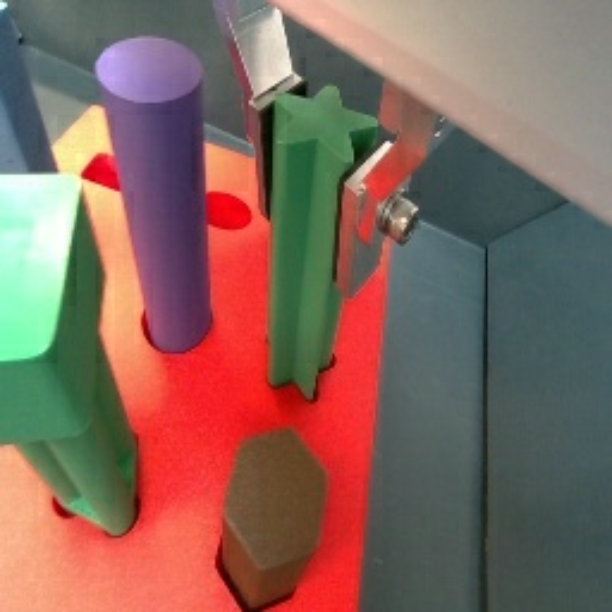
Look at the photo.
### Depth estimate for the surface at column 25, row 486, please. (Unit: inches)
5.7 in

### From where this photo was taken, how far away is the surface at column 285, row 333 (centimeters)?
17.0 cm

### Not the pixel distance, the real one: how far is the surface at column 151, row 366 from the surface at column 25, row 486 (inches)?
2.3 in

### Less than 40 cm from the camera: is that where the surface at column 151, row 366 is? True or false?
true

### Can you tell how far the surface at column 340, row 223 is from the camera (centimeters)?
12.8 cm

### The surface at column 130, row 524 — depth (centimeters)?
14.0 cm

